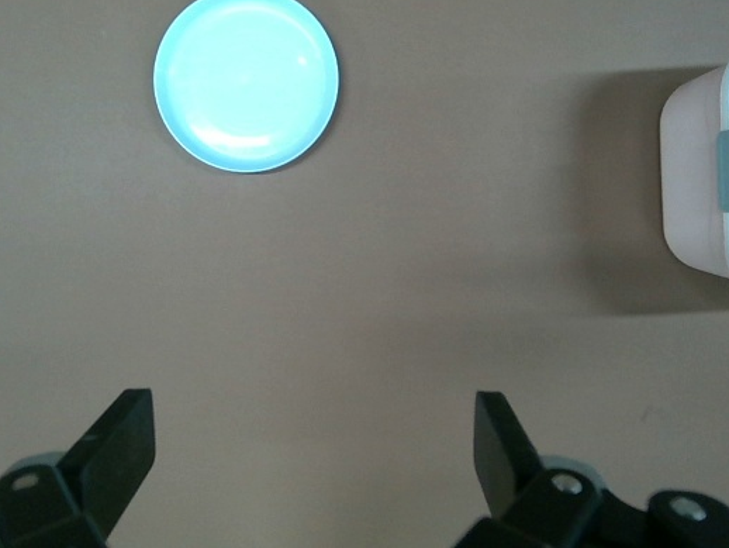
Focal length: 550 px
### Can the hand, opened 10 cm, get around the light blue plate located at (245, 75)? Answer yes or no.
No.

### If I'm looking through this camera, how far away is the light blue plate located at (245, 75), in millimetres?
560 mm from the camera.

